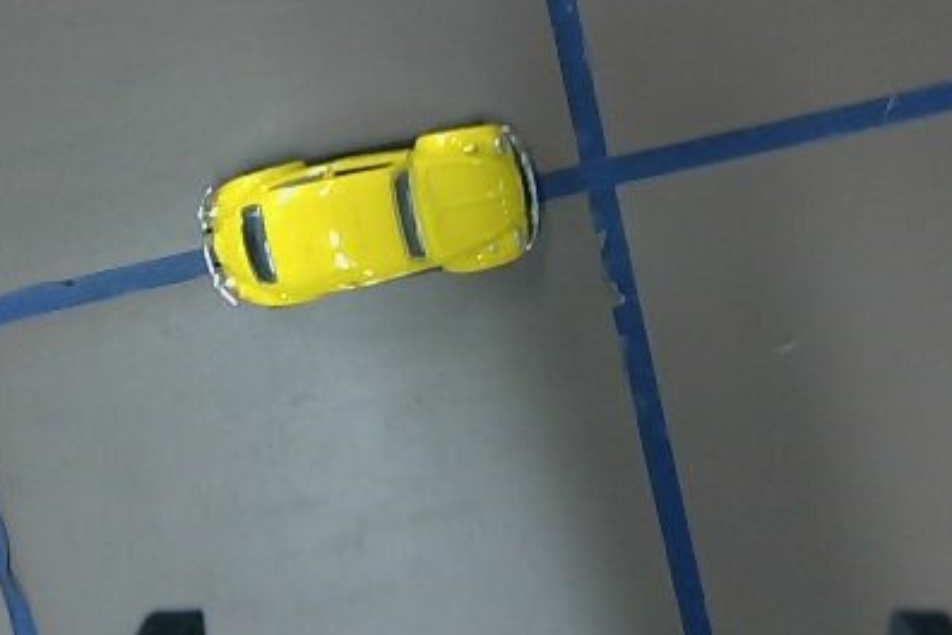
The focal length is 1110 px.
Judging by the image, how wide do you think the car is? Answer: 4 cm.
